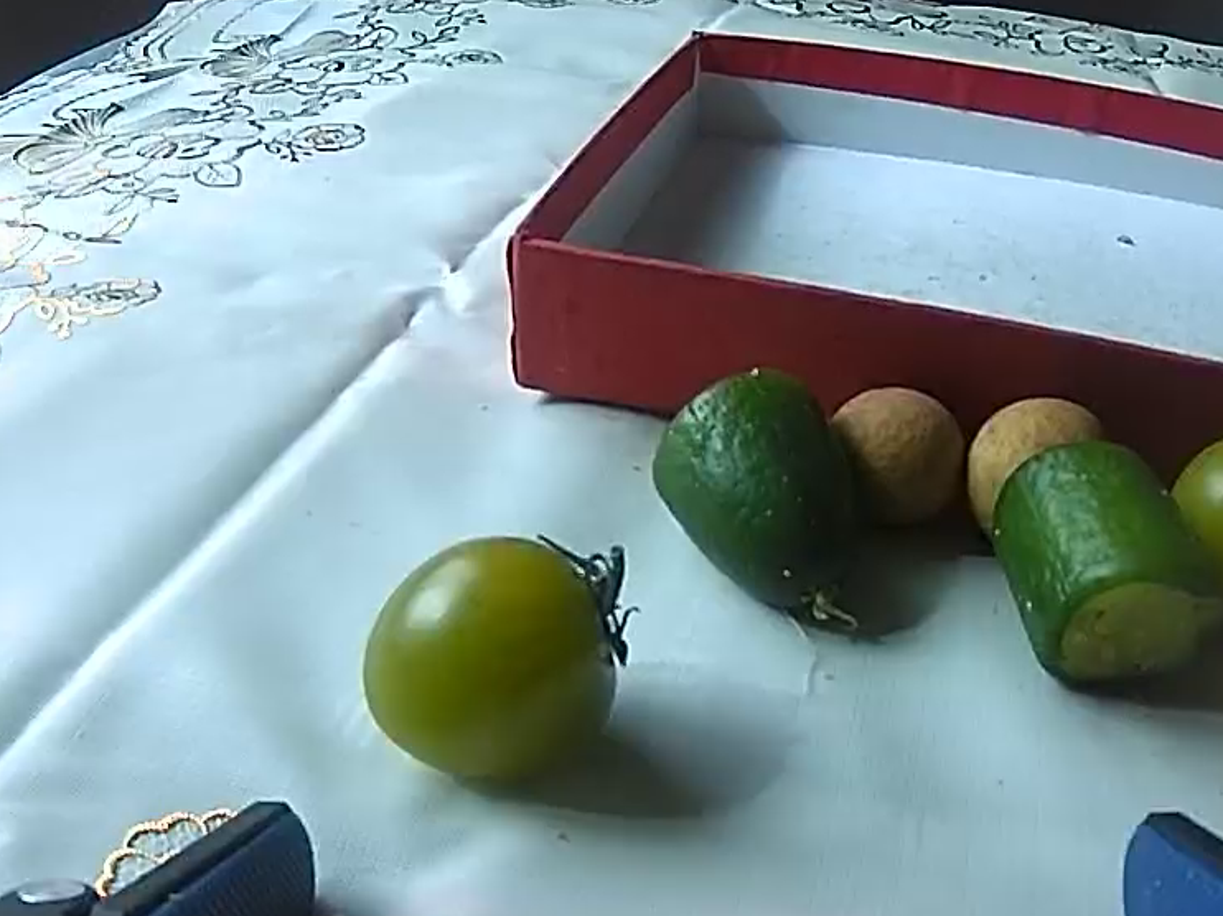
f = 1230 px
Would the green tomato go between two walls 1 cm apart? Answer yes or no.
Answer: no
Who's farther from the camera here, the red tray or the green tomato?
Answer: the red tray
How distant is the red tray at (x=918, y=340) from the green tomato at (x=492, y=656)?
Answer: 10.6 cm
